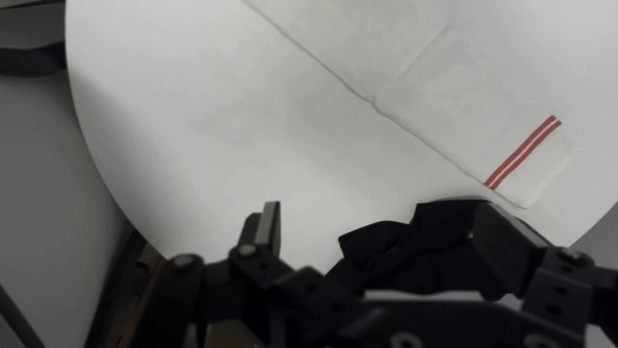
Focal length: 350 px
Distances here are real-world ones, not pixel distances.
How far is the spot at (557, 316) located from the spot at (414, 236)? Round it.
22 in
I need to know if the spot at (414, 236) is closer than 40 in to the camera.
yes
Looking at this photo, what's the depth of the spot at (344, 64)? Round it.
20 in
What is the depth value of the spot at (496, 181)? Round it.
24 in
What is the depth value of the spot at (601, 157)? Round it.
23 in
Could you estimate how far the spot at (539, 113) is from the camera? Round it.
22 in
